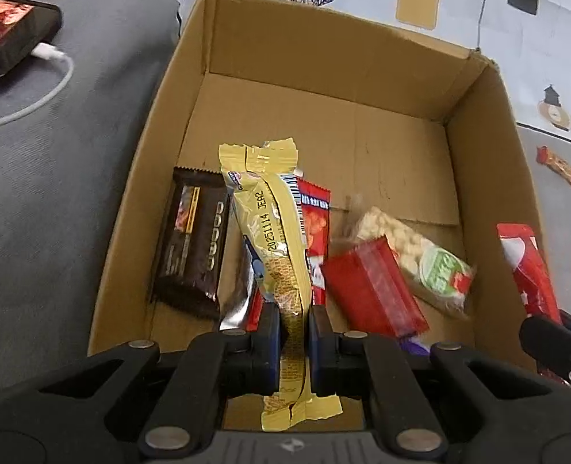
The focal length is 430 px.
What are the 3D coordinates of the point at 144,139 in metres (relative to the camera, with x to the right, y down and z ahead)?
(-0.086, -0.055, 0.245)

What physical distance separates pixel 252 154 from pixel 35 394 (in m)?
0.12

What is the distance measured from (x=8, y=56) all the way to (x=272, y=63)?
252mm

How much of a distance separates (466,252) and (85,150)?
0.33 metres

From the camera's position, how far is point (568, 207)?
456mm

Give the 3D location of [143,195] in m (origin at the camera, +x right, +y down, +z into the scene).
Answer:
(-0.090, -0.023, 0.260)

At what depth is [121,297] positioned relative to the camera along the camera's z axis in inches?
9.03

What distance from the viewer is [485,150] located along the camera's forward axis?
0.36 m

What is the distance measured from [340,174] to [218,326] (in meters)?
0.18

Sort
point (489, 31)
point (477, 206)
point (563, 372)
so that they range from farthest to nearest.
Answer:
point (489, 31) > point (477, 206) > point (563, 372)

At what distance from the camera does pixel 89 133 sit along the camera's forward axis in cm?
26.7

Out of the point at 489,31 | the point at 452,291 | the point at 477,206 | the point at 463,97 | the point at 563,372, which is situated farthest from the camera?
the point at 489,31

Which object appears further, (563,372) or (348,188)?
(348,188)

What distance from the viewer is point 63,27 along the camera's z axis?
0.25 meters

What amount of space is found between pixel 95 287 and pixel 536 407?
0.27 metres

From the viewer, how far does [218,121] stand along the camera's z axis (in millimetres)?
383

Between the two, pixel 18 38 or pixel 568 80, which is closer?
pixel 18 38

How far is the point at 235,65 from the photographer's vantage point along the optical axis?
0.40 meters

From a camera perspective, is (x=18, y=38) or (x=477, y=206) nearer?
(x=18, y=38)

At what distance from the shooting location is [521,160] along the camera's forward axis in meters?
0.31

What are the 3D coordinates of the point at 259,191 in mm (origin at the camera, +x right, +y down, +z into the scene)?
(-10, -15, 157)

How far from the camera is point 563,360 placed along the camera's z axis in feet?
0.47

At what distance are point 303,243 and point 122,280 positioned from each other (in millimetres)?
126
